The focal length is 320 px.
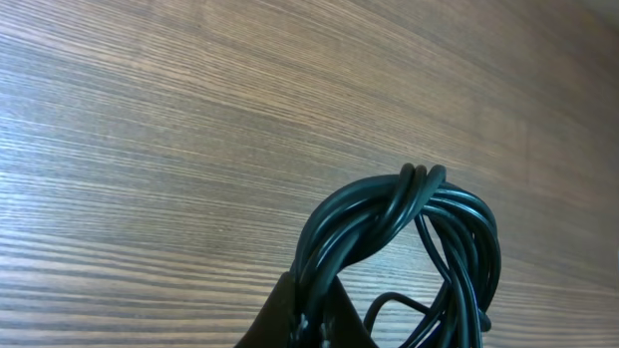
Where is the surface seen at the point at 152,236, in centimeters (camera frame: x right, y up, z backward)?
(-11.1, -4.4, -22.8)

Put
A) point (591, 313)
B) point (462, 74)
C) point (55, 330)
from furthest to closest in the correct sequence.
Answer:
1. point (591, 313)
2. point (462, 74)
3. point (55, 330)

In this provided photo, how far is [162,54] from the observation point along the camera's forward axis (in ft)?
0.827

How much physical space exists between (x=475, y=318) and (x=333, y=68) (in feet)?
0.867

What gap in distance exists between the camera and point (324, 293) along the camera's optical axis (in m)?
0.081

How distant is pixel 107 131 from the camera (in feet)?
0.744

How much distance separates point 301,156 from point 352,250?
20.7 centimetres

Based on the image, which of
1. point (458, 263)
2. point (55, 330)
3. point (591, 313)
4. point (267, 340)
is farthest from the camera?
point (591, 313)

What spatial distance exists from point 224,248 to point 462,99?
33.1 cm

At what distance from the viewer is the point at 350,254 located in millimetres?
86

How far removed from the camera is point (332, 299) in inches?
2.99

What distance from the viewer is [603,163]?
529mm

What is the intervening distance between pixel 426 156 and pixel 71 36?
33.2cm

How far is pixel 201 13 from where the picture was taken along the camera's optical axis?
0.892 feet

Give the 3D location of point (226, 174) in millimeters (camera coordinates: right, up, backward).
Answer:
(-66, -1, -258)

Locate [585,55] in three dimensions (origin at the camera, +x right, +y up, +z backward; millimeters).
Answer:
(491, 211, -567)

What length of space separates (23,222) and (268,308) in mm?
211

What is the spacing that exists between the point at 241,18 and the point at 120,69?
112 millimetres

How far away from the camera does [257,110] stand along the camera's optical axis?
279mm

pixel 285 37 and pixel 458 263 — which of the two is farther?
pixel 285 37

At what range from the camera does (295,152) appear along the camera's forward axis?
0.944ft

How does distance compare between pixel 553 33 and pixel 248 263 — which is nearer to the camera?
pixel 248 263

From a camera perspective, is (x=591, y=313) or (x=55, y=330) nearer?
(x=55, y=330)
